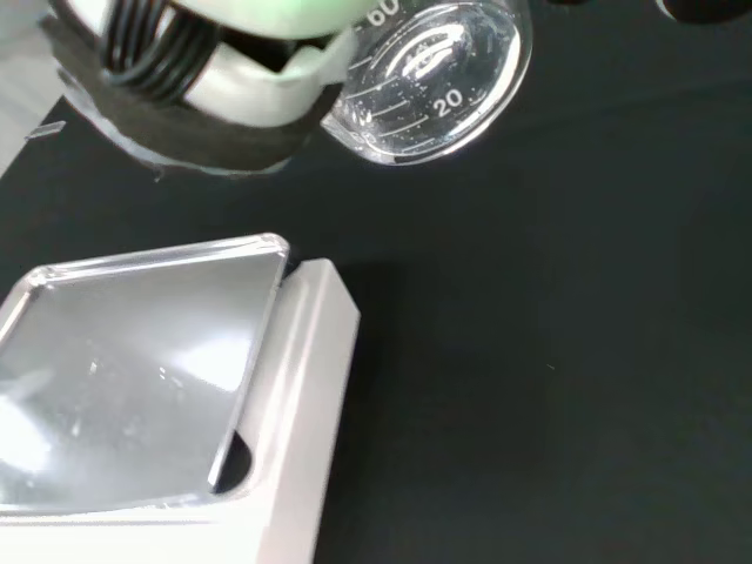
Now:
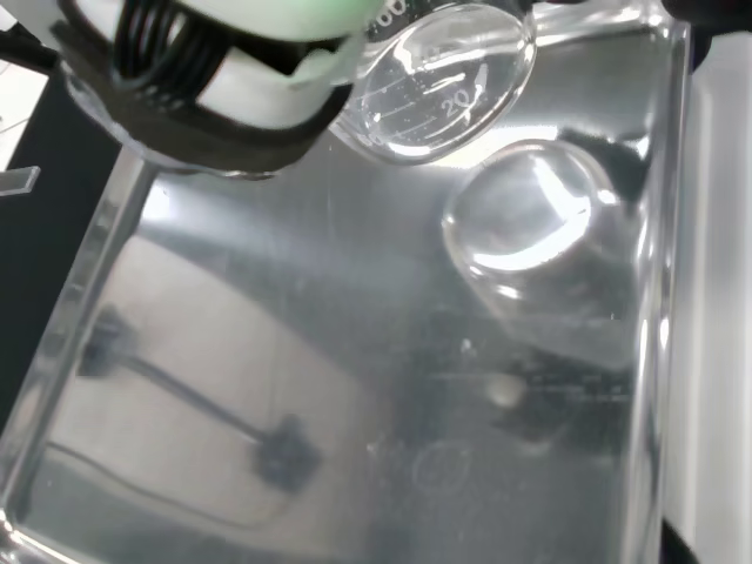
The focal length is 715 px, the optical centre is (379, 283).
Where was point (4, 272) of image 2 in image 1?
out of view
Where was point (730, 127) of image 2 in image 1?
[310, 296]
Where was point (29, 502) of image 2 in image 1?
out of view
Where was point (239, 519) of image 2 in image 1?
[53, 472]
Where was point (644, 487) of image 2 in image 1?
[236, 425]
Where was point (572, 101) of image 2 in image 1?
[243, 281]
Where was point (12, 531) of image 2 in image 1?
out of view
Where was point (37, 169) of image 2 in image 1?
out of view
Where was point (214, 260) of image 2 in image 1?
[56, 356]
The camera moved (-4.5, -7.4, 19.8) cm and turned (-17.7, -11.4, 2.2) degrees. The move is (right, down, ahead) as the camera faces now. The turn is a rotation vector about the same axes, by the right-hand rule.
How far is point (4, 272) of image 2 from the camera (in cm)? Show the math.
In image 1: out of view, so can't triangulate
Estimated depth ≈ 41.3 cm
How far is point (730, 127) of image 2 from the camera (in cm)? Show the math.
In image 1: (310, 296)
Lens distortion: small
With the camera's turn undone = (310, 296) rotated by (17.7, 11.4, -2.2) degrees = (450, 68)
Parallax in x = 450 − 730 = -280 px
Pixels from centre = 450 − 379 = 71 px
Depth = (focal length × move right − pixels from centre × move ahead) ÷ parallax = (715 × (-4.5) − 71 × 19.8) ÷ (-280) = (-3217.5 − 1405.8) ÷ (-280) = -4623.3 ÷ (-280) = 16.5 cm
